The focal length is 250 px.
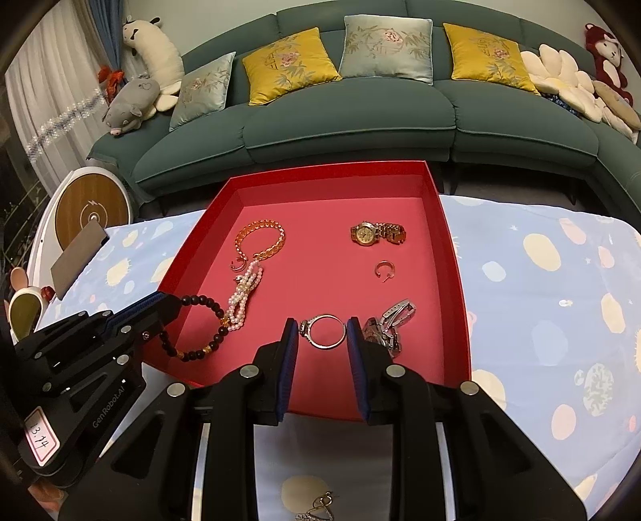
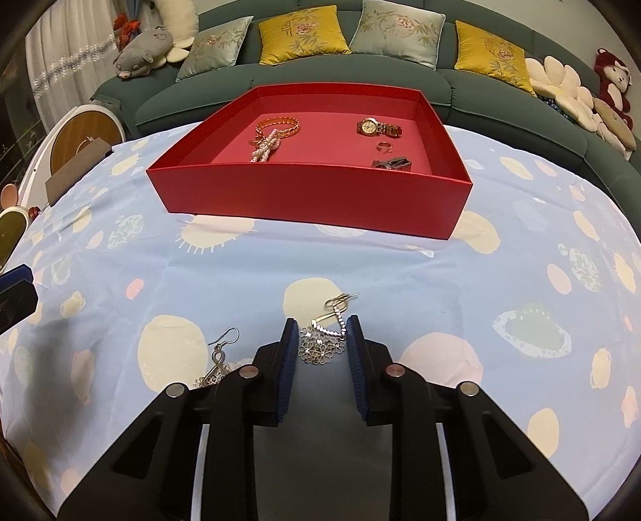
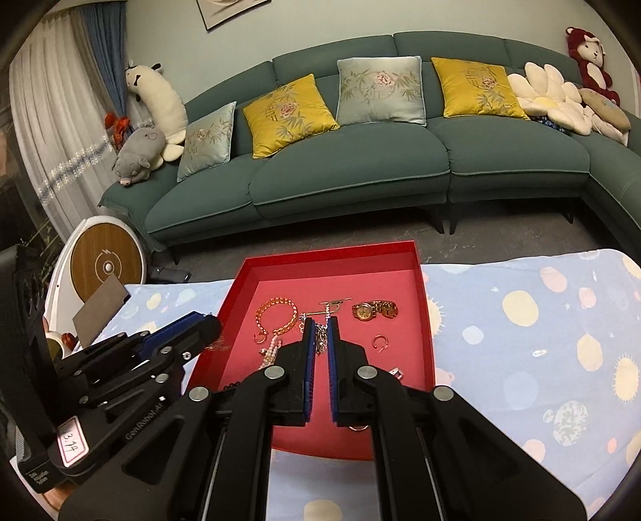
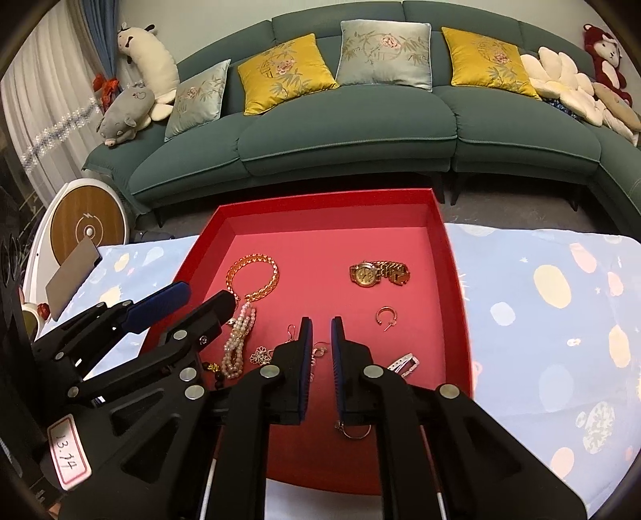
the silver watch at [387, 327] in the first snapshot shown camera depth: 0.165 m
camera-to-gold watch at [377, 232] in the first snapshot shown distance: 0.228 m
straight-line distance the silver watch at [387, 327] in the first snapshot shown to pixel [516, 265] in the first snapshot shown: 0.144 m
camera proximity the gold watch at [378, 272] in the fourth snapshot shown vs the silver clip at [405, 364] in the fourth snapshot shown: the silver clip
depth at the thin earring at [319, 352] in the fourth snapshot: 0.183 m
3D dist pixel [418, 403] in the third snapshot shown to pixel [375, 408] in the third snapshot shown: 0.015 m
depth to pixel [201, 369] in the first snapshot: 0.179 m
